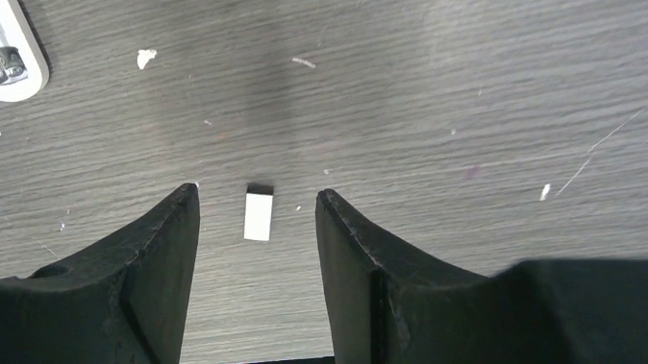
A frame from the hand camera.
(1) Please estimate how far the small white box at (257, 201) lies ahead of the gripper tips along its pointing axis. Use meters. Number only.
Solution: 0.02
